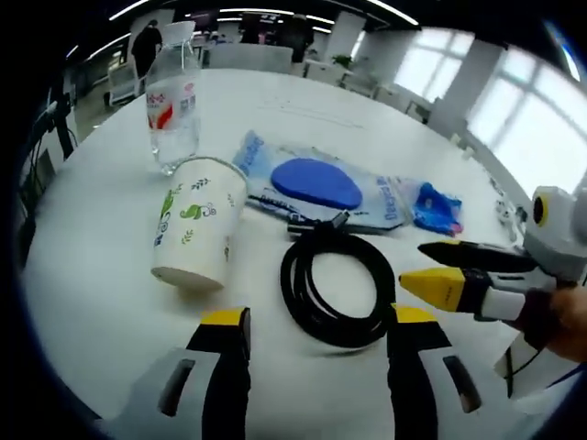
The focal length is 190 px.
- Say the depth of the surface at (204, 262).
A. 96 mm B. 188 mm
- A. 96 mm
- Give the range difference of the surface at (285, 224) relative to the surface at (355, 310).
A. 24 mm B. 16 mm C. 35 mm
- C. 35 mm
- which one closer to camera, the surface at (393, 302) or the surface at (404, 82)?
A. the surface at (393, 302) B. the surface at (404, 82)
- A. the surface at (393, 302)
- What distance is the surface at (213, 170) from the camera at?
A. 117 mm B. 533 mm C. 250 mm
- A. 117 mm
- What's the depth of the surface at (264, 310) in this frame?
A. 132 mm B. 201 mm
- A. 132 mm
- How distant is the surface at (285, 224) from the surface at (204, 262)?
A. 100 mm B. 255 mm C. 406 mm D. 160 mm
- A. 100 mm
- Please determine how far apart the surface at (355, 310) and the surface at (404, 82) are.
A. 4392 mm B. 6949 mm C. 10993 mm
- A. 4392 mm
